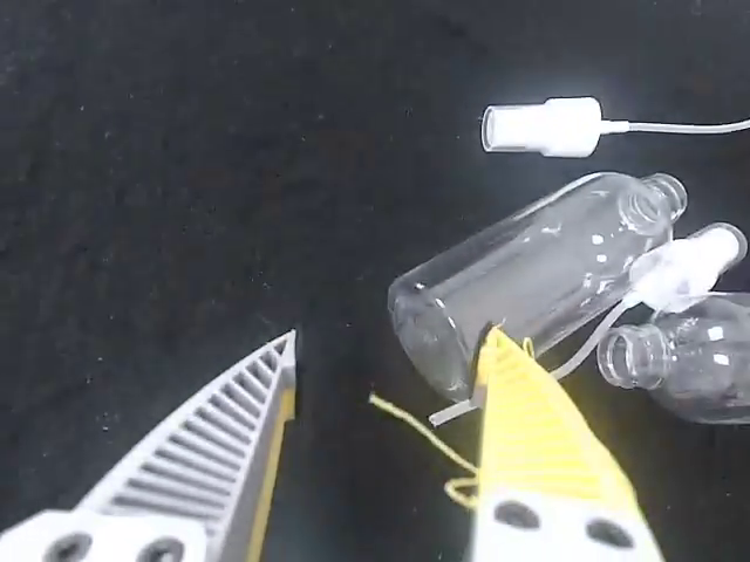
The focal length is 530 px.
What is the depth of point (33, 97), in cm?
19.8
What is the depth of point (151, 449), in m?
0.090
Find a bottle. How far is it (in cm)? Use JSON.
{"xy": [537, 274], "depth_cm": 15.7}
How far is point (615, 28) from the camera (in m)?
0.265
